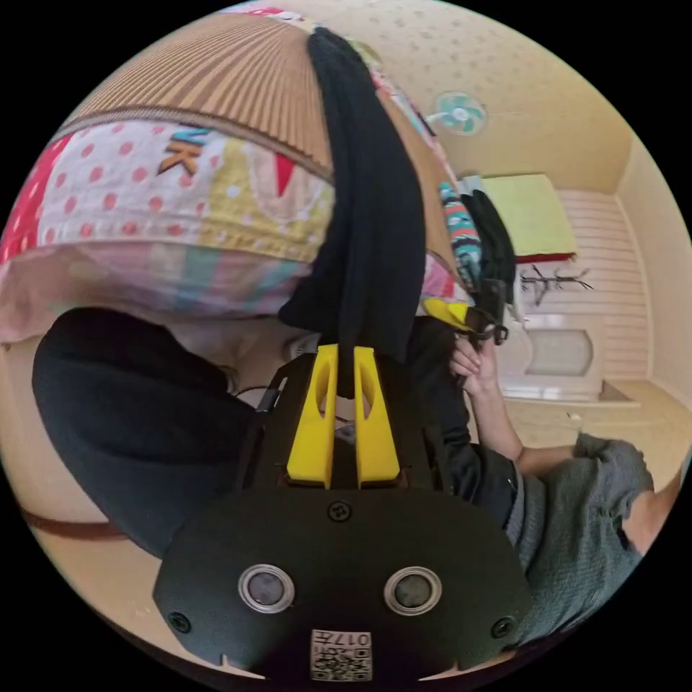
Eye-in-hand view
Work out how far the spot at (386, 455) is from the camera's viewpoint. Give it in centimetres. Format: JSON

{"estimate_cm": 6.6}

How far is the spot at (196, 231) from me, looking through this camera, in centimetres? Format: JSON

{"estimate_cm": 11.3}

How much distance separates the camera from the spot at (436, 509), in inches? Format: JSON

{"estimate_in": 1.7}

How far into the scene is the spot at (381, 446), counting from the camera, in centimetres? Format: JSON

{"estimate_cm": 6.9}

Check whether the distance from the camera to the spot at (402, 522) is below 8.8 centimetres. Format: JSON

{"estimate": true}

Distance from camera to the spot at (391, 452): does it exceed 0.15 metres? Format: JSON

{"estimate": false}

